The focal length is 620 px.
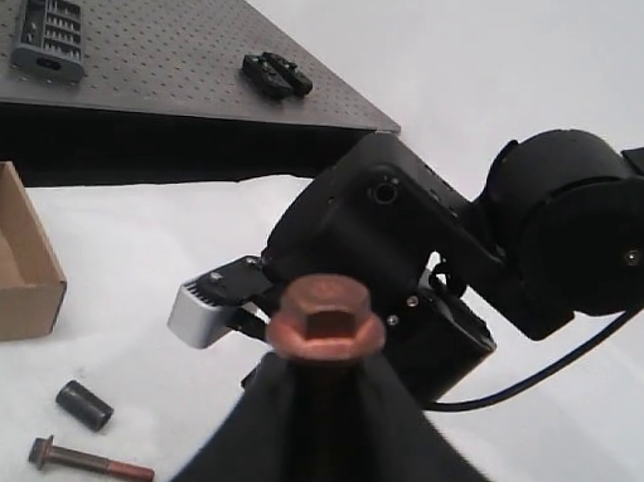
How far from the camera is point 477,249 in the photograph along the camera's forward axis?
0.844 ft

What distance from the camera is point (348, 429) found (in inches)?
4.18

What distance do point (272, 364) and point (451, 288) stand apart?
0.196 metres

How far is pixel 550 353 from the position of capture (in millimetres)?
758

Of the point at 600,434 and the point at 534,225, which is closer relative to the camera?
the point at 534,225

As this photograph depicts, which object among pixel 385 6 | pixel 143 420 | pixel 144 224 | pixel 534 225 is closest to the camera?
pixel 534 225

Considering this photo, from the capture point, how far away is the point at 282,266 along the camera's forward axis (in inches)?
10.77

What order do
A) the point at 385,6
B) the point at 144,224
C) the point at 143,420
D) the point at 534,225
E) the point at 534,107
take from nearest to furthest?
the point at 534,225, the point at 143,420, the point at 144,224, the point at 534,107, the point at 385,6

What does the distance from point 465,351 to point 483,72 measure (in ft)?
2.408

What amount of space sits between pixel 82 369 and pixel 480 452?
1.129ft

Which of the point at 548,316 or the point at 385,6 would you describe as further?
the point at 385,6

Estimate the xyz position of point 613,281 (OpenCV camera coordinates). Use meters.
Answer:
(0.116, 0.016, 0.251)

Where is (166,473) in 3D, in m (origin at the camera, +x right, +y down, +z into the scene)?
(-0.101, 0.151, 0.410)

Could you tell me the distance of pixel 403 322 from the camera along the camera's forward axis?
0.884ft

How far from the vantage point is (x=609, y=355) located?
0.817 meters

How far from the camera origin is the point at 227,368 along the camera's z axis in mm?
507

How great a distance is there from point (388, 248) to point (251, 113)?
583 mm

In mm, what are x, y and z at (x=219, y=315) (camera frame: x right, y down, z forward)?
(-43, 32, 265)

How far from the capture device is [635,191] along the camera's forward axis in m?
0.236

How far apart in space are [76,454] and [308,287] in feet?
1.104

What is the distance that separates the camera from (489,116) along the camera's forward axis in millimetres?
921

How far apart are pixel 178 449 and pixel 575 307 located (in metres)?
0.287

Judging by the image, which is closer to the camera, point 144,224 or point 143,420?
point 143,420
